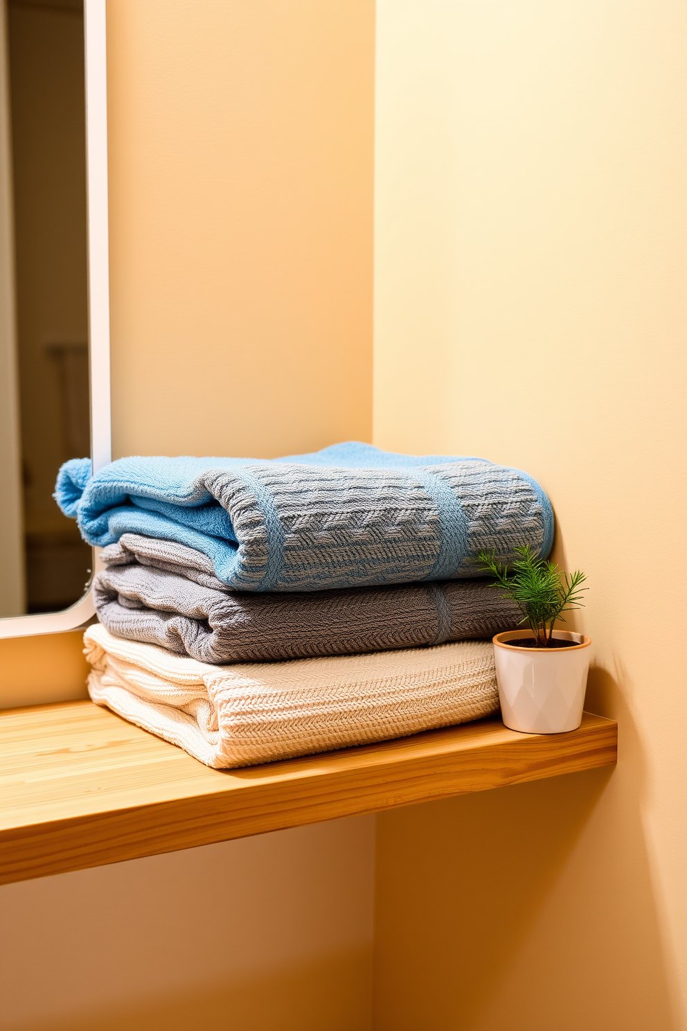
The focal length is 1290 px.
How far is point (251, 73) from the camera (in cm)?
120.8
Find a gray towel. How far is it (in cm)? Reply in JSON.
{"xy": [279, 621], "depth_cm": 95.0}
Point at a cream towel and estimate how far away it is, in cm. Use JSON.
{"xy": [289, 698], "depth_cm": 92.2}
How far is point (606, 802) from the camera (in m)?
1.033
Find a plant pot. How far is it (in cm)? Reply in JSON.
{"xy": [542, 682], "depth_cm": 97.2}
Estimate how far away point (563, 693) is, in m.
0.974
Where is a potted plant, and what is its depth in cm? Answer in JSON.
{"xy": [539, 648], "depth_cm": 98.0}
